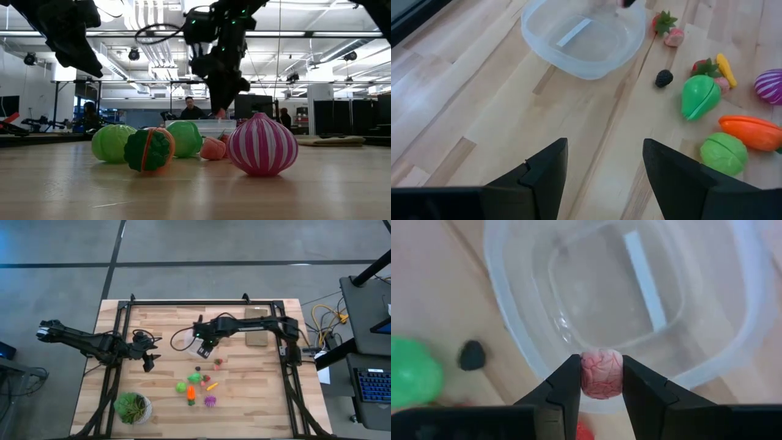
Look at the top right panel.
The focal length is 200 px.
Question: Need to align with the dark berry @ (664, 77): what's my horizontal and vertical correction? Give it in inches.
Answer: 4.0 inches to the right and 0.1 inches up

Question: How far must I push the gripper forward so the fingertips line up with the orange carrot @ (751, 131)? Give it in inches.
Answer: 5.1 inches

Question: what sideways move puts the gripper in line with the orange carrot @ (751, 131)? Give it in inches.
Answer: 7.8 inches to the right

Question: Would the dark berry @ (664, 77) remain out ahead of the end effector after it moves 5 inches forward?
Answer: Yep

